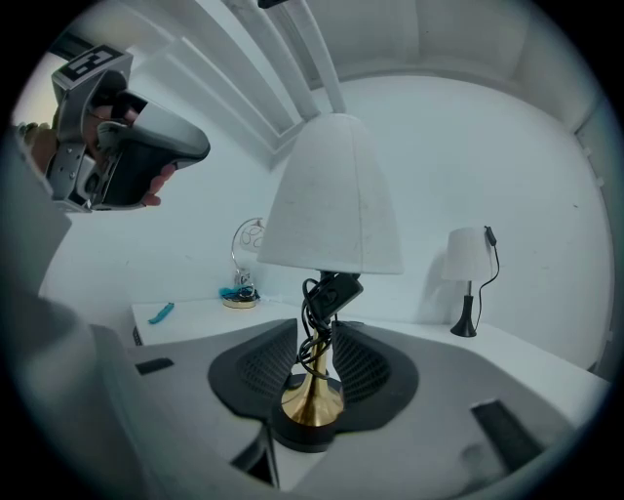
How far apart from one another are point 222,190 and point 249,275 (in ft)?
1.596

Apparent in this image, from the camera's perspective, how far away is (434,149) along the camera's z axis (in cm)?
58.9

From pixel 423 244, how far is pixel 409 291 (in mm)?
224

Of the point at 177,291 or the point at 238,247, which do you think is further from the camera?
the point at 238,247

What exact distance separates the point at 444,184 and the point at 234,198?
3.630 feet

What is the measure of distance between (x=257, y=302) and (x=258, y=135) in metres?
1.045

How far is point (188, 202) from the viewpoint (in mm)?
507

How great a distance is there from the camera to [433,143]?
59.1cm

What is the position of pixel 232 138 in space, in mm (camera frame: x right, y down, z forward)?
(-443, -609, 637)

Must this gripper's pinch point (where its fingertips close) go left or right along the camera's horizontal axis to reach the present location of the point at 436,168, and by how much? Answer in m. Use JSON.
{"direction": "right", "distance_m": 0.653}

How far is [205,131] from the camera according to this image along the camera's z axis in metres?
0.491

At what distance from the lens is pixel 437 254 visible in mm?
555

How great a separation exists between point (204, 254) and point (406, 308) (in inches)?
38.44

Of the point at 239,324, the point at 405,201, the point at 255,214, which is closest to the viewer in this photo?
the point at 239,324

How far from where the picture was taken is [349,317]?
666 mm

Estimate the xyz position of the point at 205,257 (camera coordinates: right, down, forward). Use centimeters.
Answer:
(-51.3, 3.9, 60.9)

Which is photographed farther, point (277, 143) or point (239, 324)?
point (277, 143)

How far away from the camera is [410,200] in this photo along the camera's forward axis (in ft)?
2.035

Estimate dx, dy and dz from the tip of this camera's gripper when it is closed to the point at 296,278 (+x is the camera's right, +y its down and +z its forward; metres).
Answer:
(-0.082, 0.110, 0.685)

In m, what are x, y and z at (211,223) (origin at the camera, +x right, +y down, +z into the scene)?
(-0.491, -0.125, 0.621)

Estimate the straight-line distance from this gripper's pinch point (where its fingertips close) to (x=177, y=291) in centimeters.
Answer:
69.8

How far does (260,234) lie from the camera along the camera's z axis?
630 mm

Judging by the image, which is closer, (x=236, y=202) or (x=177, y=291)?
(x=177, y=291)

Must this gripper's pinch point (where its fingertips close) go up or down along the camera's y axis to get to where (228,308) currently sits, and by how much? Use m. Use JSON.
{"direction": "down", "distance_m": 0.208}

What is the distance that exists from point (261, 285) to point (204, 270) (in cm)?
36.0

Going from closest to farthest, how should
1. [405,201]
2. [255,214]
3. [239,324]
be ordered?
[239,324] → [405,201] → [255,214]

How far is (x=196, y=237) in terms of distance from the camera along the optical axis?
0.561 m
